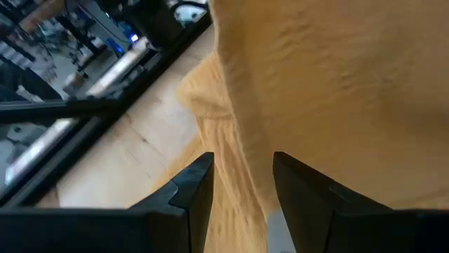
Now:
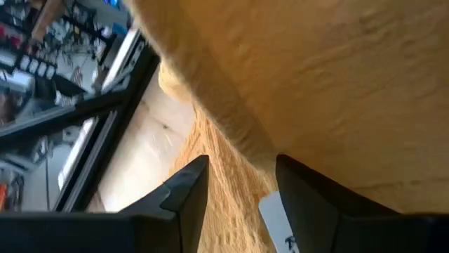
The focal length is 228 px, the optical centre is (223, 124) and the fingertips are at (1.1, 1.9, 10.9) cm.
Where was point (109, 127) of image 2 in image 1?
[88, 129]
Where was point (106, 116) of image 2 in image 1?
[87, 119]
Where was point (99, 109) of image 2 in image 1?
[82, 111]
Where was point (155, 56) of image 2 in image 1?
[150, 79]
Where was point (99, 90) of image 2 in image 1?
[87, 94]
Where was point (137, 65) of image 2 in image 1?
[133, 84]
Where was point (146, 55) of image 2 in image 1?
[143, 77]
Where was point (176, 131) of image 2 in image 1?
[153, 146]
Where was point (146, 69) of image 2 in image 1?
[138, 89]
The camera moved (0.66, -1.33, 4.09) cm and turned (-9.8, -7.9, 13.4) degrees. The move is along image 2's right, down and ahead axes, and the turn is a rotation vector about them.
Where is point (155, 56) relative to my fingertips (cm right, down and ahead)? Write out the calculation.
In image 1: (150, 79)
Lens distortion: small
With the camera's turn undone = (150, 79) rotated by (9.8, 7.9, -13.4) degrees = (168, 55)
Shift in x = 168 − 155 = 13 px
Pixels from centre = 168 − 223 = -55 px
Depth = (focal length × move right − pixels from centre × move ahead) / shift = (228 × 0.66 − (-55) × 4.09) / 13 = (150.48 − (-224.95)) / 13 = 375.43 / 13 = 28.9 cm
Right of the camera = (x − centre x) × depth / focal length = (155 − 223) × 28.9 / 228 = -8.6 cm
Down from the camera = (y − centre y) × depth / focal length = (56 − 124) × 28.9 / 228 = -8.6 cm
Offset = (right, down, depth) − fingertips = (-8.6, -8.6, 28.9) − (1.1, 1.9, 10.9) = (-9.7, -10.5, 18.0) cm
Would closing now pinch that exact spot? no
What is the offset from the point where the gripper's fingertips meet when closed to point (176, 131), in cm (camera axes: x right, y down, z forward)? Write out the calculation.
In image 1: (153, 146)
Lens distortion: small
With the camera's turn undone = (153, 146) rotated by (9.8, 7.9, -13.4) degrees = (189, 119)
Shift in x = 189 − 176 = 13 px
Pixels from centre = 189 − 223 = -34 px
Depth = (focal length × move right − pixels from centre × move ahead) / shift = (228 × 0.66 − (-34) × 4.09) / 13 = (150.48 − (-139.06)) / 13 = 289.54 / 13 = 22.3 cm
Right of the camera = (x − centre x) × depth / focal length = (176 − 223) × 22.3 / 228 = -4.6 cm
Down from the camera = (y − centre y) × depth / focal length = (131 − 124) × 22.3 / 228 = 0.7 cm
Offset = (right, down, depth) − fingertips = (-4.6, 0.7, 22.3) − (1.1, 1.9, 10.9) = (-5.7, -1.2, 11.4) cm
Would closing now pinch that exact spot? no
